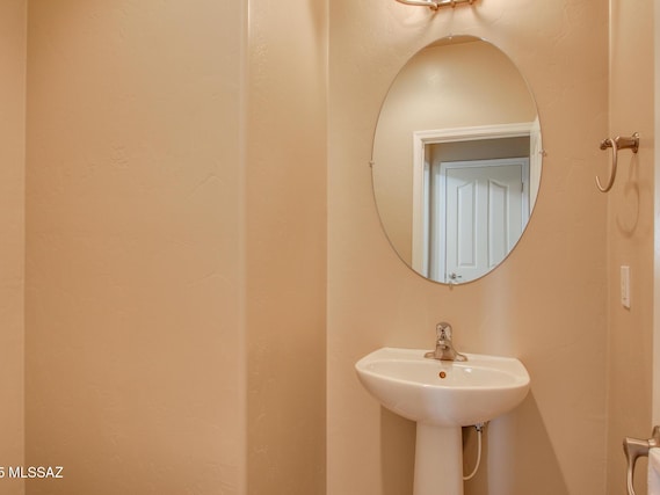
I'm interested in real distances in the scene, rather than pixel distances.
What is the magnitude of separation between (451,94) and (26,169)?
142 cm

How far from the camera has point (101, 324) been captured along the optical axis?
1.30m

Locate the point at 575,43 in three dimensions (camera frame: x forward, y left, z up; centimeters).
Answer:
(148, -81, 67)

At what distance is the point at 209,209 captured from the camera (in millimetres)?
1192

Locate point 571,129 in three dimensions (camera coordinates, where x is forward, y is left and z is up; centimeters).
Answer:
(149, -80, 39)

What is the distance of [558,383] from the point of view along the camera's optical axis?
150 cm

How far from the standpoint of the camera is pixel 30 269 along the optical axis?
1385mm

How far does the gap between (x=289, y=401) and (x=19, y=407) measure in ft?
2.67

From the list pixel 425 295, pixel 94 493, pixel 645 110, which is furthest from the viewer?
pixel 425 295

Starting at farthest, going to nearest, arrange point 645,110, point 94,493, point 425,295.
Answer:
point 425,295 → point 94,493 → point 645,110

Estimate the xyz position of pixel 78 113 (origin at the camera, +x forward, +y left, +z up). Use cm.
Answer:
(133, 74, 39)

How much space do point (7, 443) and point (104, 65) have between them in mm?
1142

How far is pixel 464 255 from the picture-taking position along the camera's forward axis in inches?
62.8

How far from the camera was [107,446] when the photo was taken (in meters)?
1.28

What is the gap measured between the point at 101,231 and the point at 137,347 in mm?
347

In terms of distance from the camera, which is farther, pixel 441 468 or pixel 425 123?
pixel 425 123

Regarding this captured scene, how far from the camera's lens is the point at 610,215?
4.68ft

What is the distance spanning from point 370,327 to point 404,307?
0.15m

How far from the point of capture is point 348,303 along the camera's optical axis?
5.65 feet

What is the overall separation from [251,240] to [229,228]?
0.07 metres

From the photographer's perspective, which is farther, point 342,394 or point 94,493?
point 342,394

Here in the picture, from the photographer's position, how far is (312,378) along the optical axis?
5.30 ft

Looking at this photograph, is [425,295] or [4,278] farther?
[425,295]
